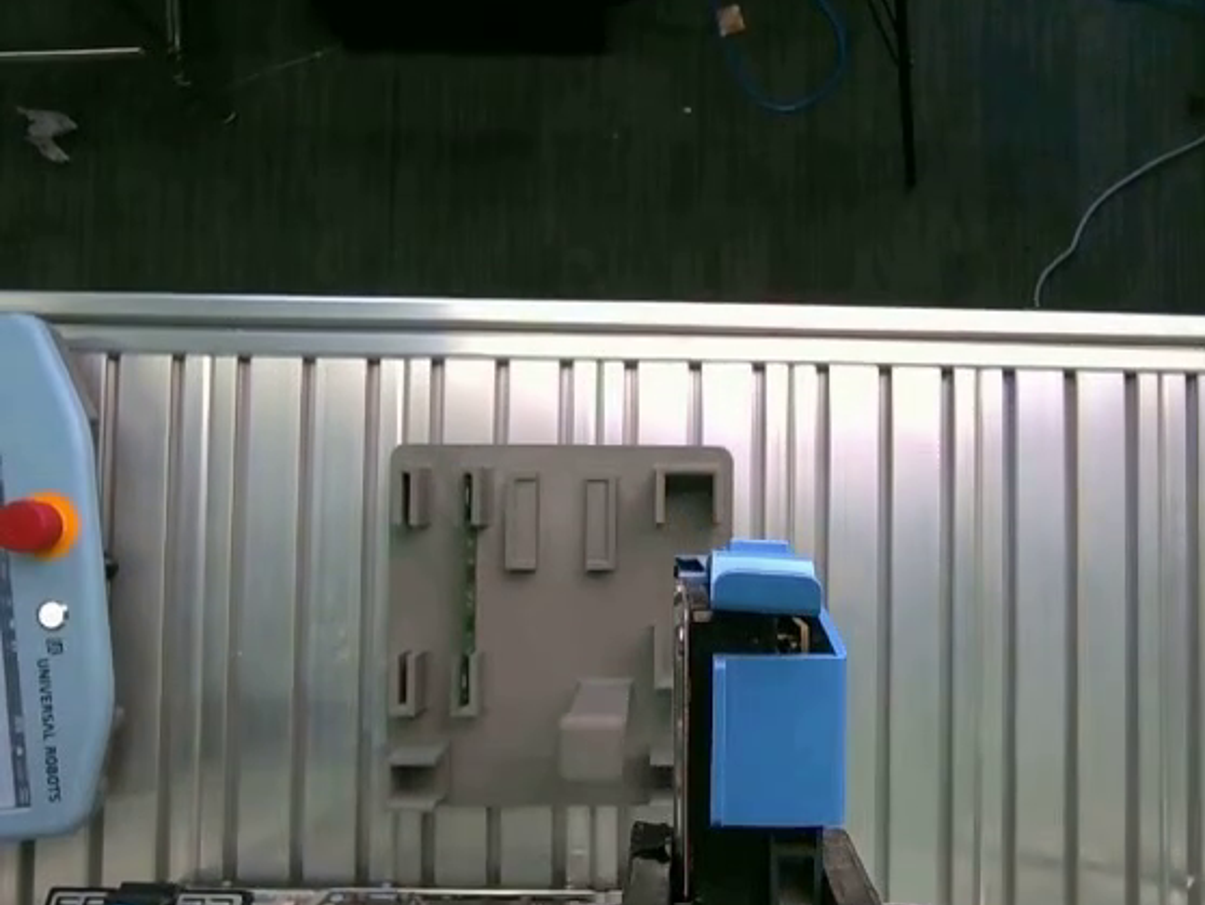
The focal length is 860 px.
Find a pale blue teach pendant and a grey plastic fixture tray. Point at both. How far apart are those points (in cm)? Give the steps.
Pale blue teach pendant: pixel (42, 597), depth ~ 47.1 cm
Grey plastic fixture tray: pixel (551, 618), depth ~ 51.4 cm
Gap across the image ~ 27.9 cm
Depth gap = 51.4 - 47.1 = 4.3 cm
Straight-line distance = sqrt(gap across the image**2 + depth gap**2) = sqrt(27.9**2 + 4.3**2) = 28.2 cm
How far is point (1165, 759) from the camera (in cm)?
53.6
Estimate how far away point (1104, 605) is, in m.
0.538
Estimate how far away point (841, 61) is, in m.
1.385
